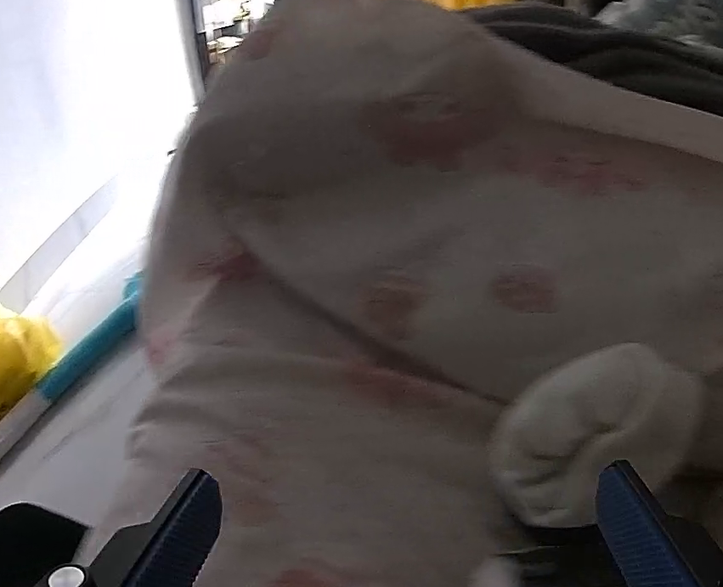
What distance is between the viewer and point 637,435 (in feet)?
0.462

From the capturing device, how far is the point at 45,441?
79.7cm

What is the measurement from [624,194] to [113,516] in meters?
0.273

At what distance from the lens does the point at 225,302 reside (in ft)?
1.100

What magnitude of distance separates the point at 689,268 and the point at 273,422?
0.188 meters

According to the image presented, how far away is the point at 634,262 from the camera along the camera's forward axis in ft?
0.613

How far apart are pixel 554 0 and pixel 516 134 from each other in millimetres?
1601

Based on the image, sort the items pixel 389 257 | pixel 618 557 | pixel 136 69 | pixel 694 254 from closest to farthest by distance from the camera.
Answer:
pixel 618 557 < pixel 694 254 < pixel 389 257 < pixel 136 69

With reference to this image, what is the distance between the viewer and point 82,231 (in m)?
1.413

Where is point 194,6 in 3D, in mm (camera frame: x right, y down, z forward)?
(-744, -1243, 1938)

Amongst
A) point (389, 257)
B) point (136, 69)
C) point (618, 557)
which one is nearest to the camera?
point (618, 557)

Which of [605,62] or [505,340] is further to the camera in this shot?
[605,62]

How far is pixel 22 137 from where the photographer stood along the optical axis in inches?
44.06

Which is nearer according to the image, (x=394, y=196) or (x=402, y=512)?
(x=402, y=512)

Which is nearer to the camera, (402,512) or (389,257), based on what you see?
(402,512)

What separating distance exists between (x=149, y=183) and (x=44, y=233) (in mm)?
521

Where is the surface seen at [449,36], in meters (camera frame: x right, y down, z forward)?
(0.043, -0.133, 0.245)

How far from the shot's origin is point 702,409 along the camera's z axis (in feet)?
0.541

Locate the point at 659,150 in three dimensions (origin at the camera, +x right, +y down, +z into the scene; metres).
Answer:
(0.138, -0.069, 0.210)

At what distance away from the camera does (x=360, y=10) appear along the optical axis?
26.7 centimetres

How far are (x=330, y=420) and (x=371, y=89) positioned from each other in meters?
0.167

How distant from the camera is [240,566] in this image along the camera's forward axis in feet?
0.563

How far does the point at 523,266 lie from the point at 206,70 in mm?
2311
